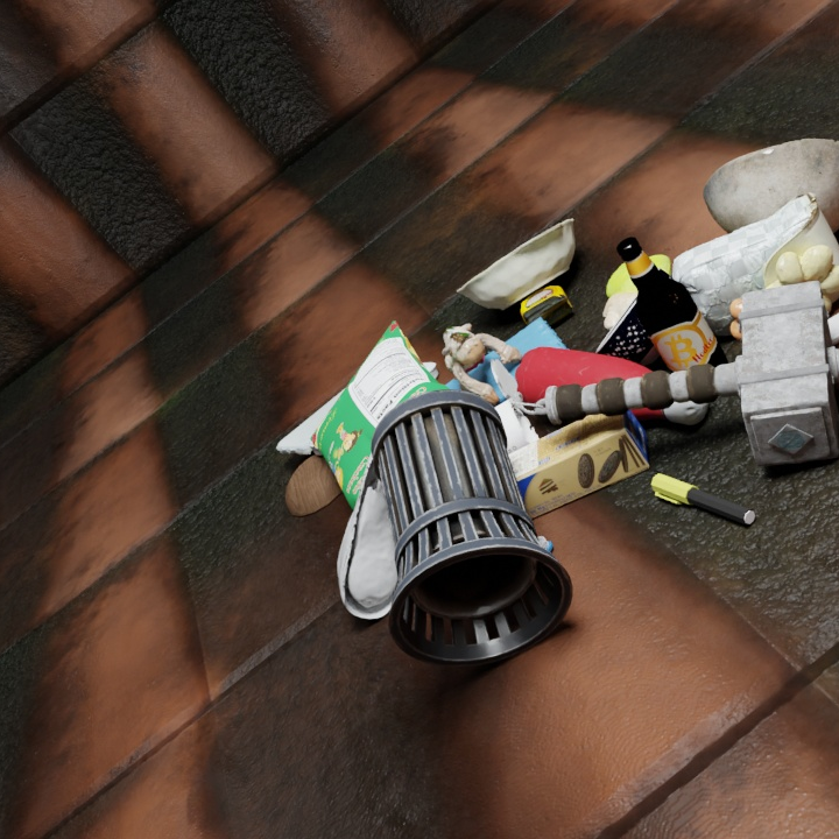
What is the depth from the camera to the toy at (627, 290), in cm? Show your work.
Opposite edges: (602, 325), (670, 258)
Actual span parallel to the image plane ≈ 11.8 cm
Span in the image = √((670 - 602)² + (325 - 258)²) = 95 px
Focal length ≈ 1070 px
Depth = focal length × actual span / span in the image = 1070 × 11.8 / 95 = 132.9 cm
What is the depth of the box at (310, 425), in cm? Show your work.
Opposite edges: (280, 452), (429, 361)
Actual span parallel to the image plane ≈ 25.0 cm
Span in the image = √((429 - 280)² + (452 - 361)²) = 175 px
Depth = focal length × actual span / span in the image = 1070 × 25.0 / 175 = 152.9 cm
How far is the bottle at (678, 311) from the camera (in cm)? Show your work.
Opposite edges: (625, 238), (702, 364)
Actual span parallel to the image plane ≈ 15.4 cm
Span in the image = √((702 - 625)² + (364 - 238)²) = 148 px
Depth = focal length × actual span / span in the image = 1070 × 15.4 / 148 = 111.3 cm
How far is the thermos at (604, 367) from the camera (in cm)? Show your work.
Opposite edges: (513, 374), (708, 404)
Actual span parallel to the image plane ≈ 21.5 cm
Span in the image = √((708 - 513)² + (404 - 374)²) = 197 px
Depth = focal length × actual span / span in the image = 1070 × 21.5 / 197 = 116.8 cm
